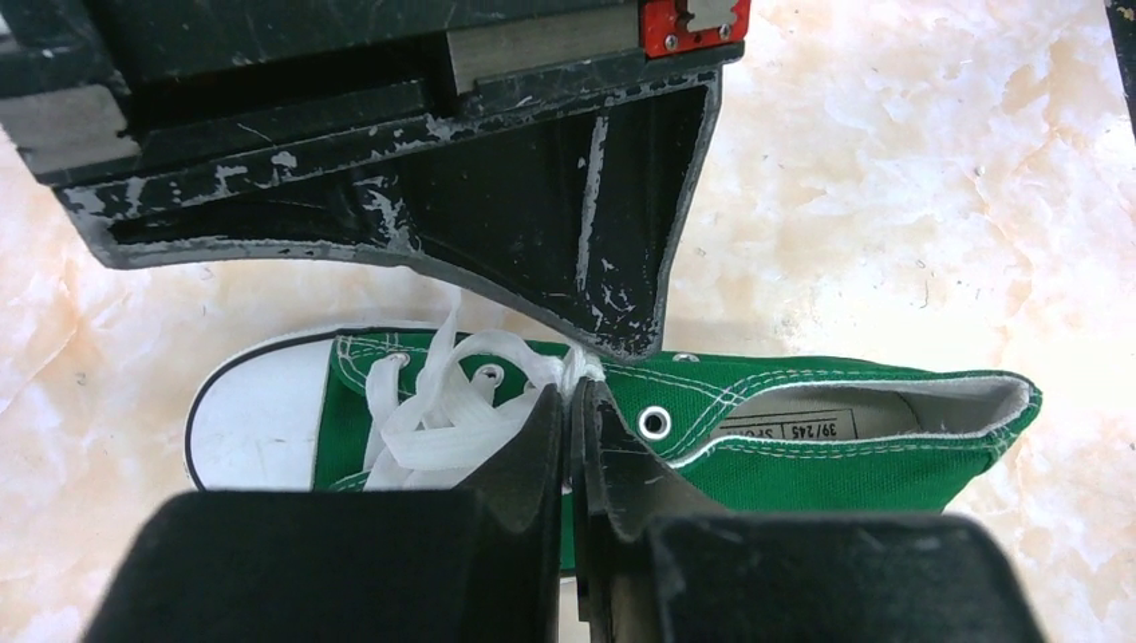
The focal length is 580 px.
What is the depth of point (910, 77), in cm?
26.6
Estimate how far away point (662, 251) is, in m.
0.135
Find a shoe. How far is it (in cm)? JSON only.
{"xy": [795, 434], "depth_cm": 17.4}
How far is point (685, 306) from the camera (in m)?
0.237
